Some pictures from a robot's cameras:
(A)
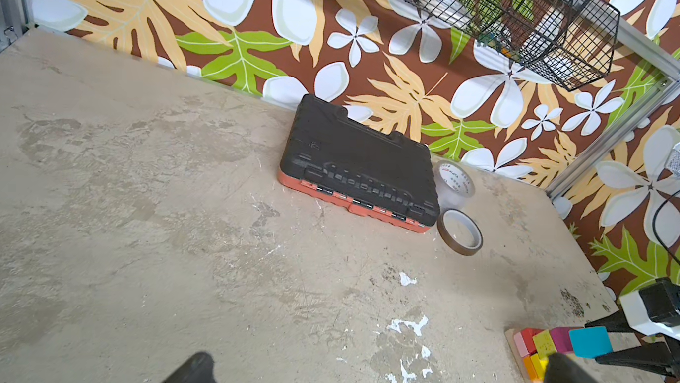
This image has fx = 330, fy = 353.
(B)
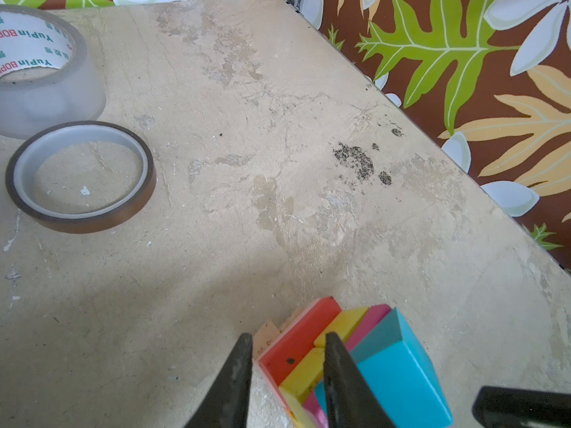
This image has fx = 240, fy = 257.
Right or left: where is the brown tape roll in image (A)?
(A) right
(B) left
(A) right
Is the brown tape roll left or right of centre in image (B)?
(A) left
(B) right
(A) left
